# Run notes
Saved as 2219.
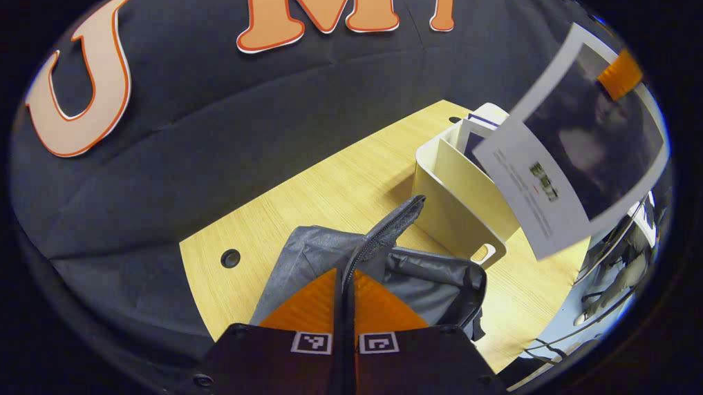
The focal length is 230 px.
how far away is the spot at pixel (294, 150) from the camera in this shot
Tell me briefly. 529 millimetres, roughly.
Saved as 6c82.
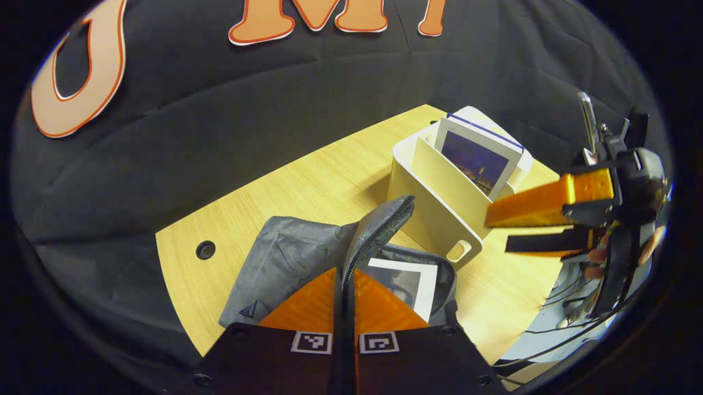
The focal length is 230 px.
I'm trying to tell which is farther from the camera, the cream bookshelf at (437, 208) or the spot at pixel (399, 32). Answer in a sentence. The spot at pixel (399, 32), it's more distant.
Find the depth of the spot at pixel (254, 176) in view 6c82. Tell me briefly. Looks like 568 millimetres.
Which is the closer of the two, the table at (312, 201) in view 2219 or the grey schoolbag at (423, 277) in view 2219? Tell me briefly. The grey schoolbag, it seems.
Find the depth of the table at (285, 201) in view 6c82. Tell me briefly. Depth: 537 millimetres.
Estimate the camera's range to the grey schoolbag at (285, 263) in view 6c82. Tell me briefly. Maybe 386 millimetres.
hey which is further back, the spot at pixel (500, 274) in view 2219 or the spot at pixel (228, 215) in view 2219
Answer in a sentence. The spot at pixel (228, 215) in view 2219 sits farther back.
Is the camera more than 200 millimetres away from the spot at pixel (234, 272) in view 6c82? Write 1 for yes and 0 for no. 1
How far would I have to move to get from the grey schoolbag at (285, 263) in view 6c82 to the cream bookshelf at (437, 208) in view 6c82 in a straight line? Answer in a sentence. The distance is about 292 millimetres.
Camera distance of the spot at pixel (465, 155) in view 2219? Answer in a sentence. I'd say 397 millimetres.
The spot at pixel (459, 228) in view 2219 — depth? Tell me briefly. Estimated at 361 millimetres.
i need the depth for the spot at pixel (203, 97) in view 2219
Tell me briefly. Close to 268 millimetres.
